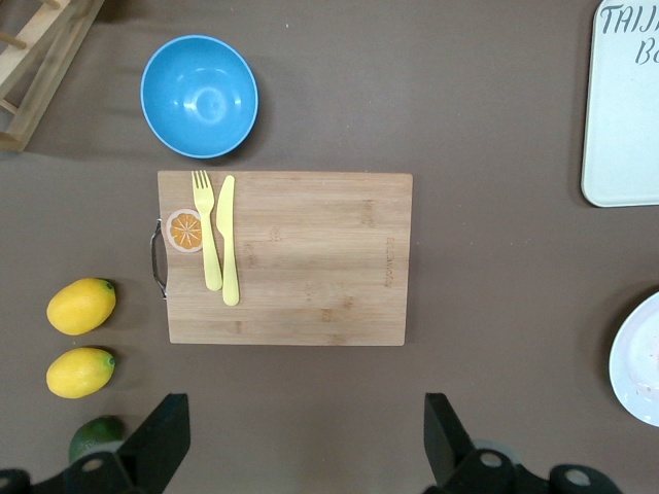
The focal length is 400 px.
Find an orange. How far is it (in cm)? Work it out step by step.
Pixel: (183, 221)
Endpoints: (183, 209), (183, 251)
Span in the image = 251 - 209 = 42 px
Physical span ≈ 5.5 cm
Distance from the camera = focal length × physical span / span in the image = 400 × 5.5 / 42 = 52.4 cm
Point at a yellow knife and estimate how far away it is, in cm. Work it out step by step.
Pixel: (224, 201)
Endpoints: (224, 179), (230, 305)
Span in the image = √((230 - 224)² + (305 - 179)²) = 126 px
Physical span ≈ 16.7 cm
Distance from the camera = focal length × physical span / span in the image = 400 × 16.7 / 126 = 53.0 cm
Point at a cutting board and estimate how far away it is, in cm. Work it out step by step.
Pixel: (323, 237)
Endpoints: (167, 256), (407, 260)
Span in the image = √((407 - 167)² + (260 - 256)²) = 240 px
Physical span ≈ 32.1 cm
Distance from the camera = focal length × physical span / span in the image = 400 × 32.1 / 240 = 53.5 cm
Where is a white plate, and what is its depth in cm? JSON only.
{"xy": [634, 350], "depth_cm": 56.3}
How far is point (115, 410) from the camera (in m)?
0.585
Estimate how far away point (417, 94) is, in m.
0.506
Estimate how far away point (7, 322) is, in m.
0.557
